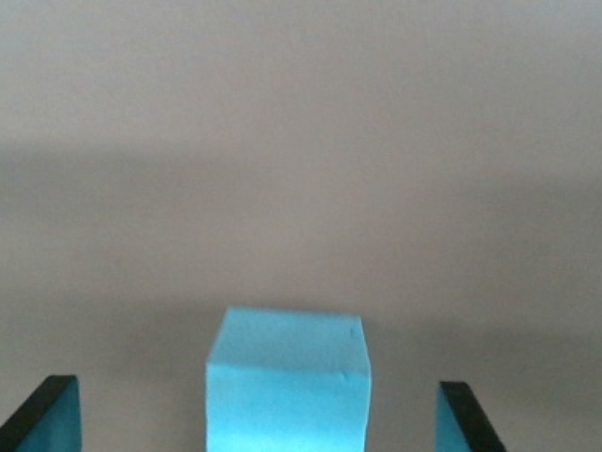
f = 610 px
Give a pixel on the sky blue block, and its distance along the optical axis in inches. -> 286,416, 8.5 inches
